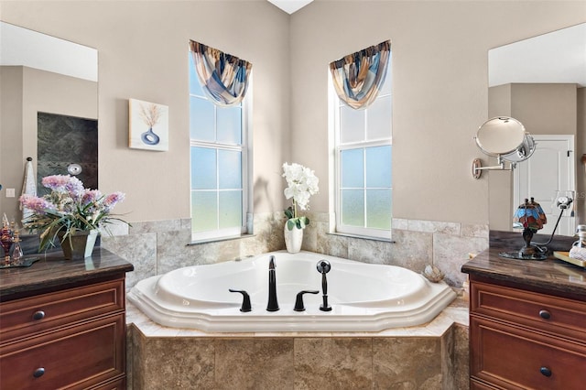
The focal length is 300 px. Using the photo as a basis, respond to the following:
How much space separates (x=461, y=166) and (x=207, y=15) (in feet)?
7.84

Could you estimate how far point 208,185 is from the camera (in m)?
2.72

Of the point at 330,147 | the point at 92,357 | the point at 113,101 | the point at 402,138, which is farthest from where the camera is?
the point at 330,147

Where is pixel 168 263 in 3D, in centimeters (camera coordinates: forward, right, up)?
(231, -97, -53)

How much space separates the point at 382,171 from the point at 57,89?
245 cm

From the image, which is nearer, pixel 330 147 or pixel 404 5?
pixel 404 5

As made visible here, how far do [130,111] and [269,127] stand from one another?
52.6 inches

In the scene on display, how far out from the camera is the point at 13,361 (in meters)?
1.22

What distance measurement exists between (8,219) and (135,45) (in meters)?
1.38

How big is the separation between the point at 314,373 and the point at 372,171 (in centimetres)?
183

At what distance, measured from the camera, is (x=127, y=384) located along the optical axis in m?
1.56

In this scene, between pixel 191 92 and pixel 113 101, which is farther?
pixel 191 92

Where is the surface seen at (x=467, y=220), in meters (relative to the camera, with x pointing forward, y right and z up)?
(2.09, 1.22, -0.18)

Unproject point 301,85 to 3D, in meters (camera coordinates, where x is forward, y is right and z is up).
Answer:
(3.16, 0.09, 1.16)

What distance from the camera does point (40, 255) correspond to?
1692 millimetres

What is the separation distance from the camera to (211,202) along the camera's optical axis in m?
2.75

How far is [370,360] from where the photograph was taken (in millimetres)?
1414

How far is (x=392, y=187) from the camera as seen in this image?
8.21ft

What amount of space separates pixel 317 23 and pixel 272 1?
51 cm

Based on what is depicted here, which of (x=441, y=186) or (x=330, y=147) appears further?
(x=330, y=147)

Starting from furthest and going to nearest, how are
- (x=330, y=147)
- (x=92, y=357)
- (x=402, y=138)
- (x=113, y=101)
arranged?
(x=330, y=147) > (x=402, y=138) > (x=113, y=101) > (x=92, y=357)

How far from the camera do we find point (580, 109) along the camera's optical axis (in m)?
1.65

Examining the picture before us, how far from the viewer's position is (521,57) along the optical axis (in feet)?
6.14
